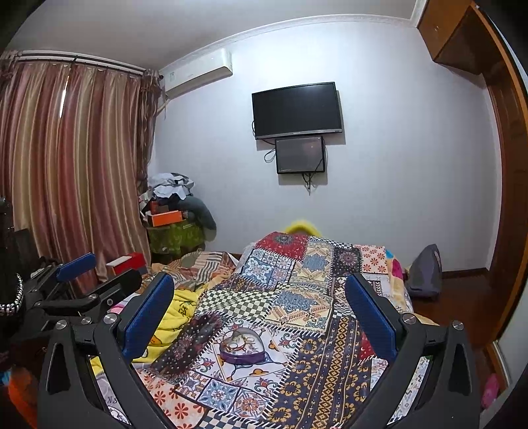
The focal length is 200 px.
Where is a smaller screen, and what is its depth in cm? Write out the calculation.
Position in the image: (300, 155)
Edge pixels: (275, 156), (324, 154)
Size in the image = √((324 - 275)² + (156 - 154)²) = 49 px
Actual size ≈ 38.5 cm
Distance = focal length × actual size / size in the image = 200 × 38.5 / 49 = 157.1 cm
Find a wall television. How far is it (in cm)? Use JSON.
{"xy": [297, 111], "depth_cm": 143.4}
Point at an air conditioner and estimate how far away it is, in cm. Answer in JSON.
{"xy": [198, 74], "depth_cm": 162.2}
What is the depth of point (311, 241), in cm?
102.0
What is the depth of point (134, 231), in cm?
174.3
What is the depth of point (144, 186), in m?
2.053
